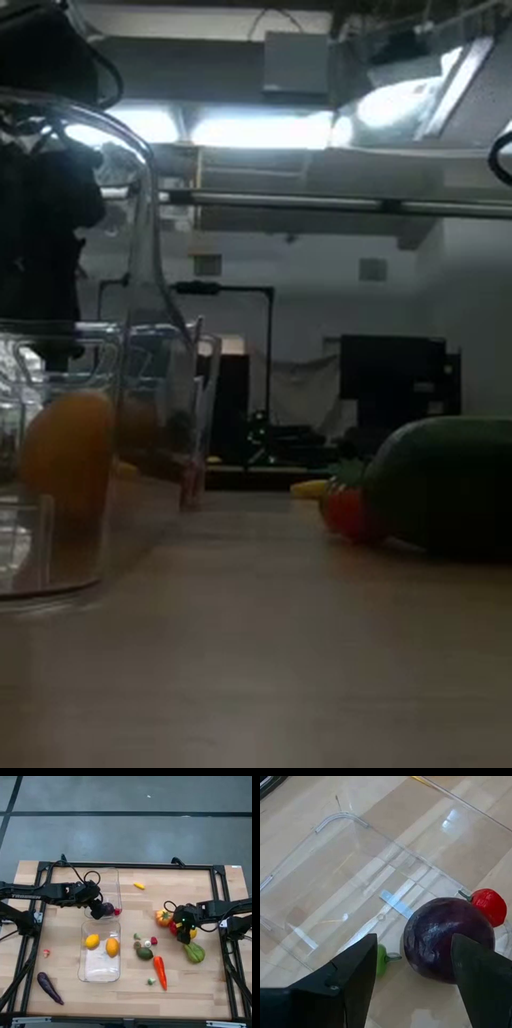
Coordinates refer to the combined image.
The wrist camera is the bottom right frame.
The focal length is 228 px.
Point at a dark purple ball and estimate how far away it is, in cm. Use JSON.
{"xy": [439, 944], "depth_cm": 15.6}
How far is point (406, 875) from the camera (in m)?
0.226
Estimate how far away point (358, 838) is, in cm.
23.7
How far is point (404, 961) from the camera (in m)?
0.201
